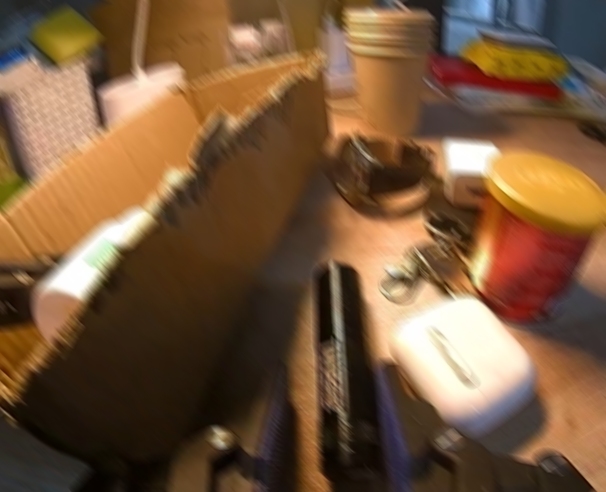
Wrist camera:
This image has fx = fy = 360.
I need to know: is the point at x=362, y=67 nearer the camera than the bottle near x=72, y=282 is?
No
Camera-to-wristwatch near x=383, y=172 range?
19.6 cm
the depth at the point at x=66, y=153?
30.2 cm
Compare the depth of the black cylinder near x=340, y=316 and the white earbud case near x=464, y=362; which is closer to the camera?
The white earbud case
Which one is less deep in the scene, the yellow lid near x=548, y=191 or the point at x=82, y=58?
The yellow lid near x=548, y=191
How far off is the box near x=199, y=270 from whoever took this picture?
10.3 cm
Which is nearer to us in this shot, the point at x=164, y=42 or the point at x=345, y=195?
The point at x=345, y=195
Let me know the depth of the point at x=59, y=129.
28.5 cm
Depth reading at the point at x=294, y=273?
17.6 cm
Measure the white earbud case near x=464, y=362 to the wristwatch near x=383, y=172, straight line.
12.2 cm
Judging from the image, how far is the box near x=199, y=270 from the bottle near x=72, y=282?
5.2 cm
